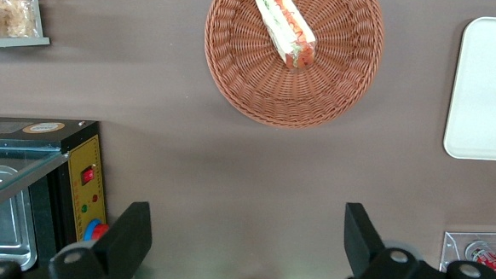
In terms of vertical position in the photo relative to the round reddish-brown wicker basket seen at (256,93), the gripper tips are further down.
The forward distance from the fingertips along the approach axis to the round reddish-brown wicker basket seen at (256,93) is 438 mm.
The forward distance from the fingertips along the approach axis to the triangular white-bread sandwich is 344 mm.
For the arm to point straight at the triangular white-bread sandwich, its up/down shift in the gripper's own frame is 109 mm up.
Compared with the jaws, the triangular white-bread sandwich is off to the right.
